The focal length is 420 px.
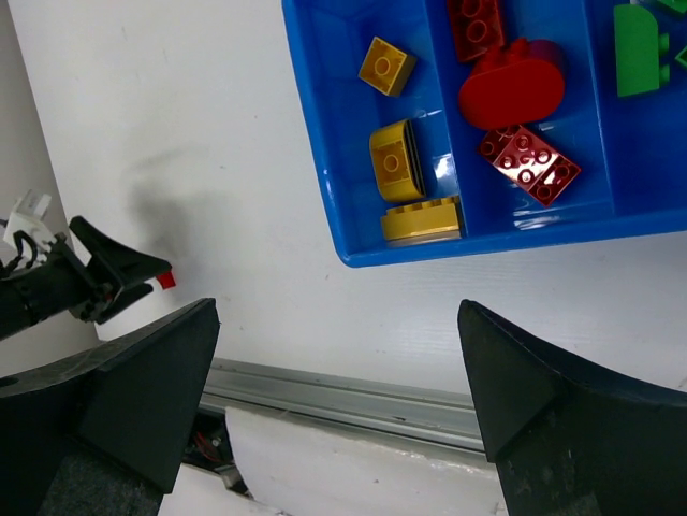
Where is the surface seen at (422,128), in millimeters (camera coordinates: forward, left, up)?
(328, -54, 98)

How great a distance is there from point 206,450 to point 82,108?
1.763 feet

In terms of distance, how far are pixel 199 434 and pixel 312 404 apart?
234 millimetres

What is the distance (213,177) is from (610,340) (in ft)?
1.388

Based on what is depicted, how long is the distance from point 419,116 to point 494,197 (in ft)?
0.284

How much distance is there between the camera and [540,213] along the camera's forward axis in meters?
0.293

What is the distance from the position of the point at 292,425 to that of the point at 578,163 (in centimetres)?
41.1

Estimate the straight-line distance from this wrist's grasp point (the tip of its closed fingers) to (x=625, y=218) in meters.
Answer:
0.151

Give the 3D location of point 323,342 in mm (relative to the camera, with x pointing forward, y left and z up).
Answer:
(450, 31, -93)

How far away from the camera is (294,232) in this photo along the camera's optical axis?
437mm

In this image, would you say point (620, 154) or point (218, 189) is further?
point (218, 189)

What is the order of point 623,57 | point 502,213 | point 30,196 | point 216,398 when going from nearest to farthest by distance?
point 623,57
point 502,213
point 30,196
point 216,398

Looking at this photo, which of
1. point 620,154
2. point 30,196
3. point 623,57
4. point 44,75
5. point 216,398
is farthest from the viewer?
point 44,75

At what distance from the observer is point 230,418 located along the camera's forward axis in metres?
0.568

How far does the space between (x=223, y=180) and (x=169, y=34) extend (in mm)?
178

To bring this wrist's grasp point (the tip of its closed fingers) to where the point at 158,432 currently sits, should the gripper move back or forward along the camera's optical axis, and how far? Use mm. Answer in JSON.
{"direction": "back", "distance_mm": 44}

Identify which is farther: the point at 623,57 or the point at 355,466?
the point at 355,466

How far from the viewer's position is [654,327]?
0.913 feet

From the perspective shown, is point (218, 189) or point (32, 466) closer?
point (32, 466)

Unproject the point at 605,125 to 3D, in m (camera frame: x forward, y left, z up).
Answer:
(0.226, -0.137, 0.070)

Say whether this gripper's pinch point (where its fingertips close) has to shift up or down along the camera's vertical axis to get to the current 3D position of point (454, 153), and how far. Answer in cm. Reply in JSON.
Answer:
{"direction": "up", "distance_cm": 8.4}

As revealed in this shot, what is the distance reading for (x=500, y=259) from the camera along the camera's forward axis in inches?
12.80

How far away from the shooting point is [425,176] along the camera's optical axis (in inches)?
13.10

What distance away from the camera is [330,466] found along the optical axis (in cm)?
47.9

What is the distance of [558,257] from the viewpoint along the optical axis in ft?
0.990

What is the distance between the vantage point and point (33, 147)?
73.4 centimetres

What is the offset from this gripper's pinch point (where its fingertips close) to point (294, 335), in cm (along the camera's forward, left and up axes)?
(32.2, 5.9, -7.1)
